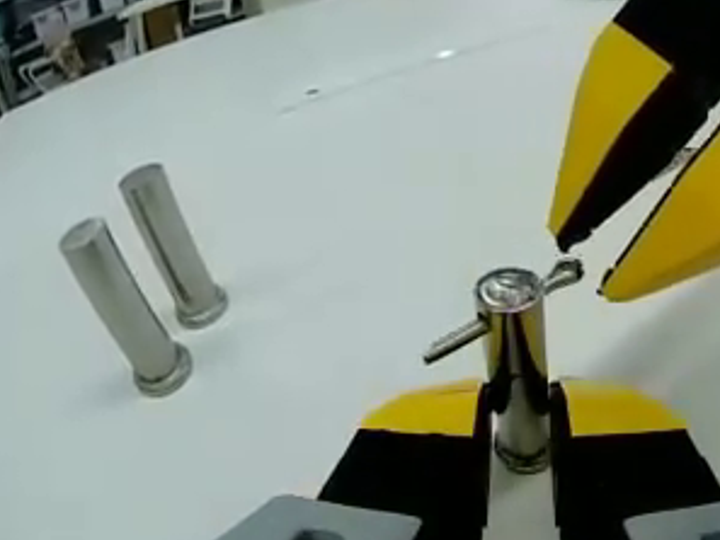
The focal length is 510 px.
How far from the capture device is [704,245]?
0.07 metres

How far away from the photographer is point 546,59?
1.232ft

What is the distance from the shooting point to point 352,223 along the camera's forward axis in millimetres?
243

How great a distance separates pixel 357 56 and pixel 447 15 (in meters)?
0.17

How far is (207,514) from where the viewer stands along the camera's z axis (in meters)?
0.14

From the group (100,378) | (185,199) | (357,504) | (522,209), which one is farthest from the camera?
(185,199)

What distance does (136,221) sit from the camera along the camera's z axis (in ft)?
0.61

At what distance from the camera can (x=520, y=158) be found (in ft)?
0.83

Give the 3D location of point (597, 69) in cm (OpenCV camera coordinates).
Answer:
(4.7, -4.0, 8.9)

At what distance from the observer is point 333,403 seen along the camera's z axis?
16.4cm

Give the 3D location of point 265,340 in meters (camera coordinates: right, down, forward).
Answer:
(-0.037, 0.028, 0.195)

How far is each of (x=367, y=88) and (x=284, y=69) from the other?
149mm

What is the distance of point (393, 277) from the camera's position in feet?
0.68

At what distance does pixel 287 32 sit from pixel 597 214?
2.241 feet

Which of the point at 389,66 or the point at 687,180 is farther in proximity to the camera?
the point at 389,66

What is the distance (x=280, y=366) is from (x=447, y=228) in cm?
9.6

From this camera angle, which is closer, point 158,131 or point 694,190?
point 694,190

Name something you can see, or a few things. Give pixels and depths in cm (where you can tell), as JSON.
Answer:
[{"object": "metal pin", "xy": [515, 354], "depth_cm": 10.4}, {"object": "cotter pin", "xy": [454, 345]}]
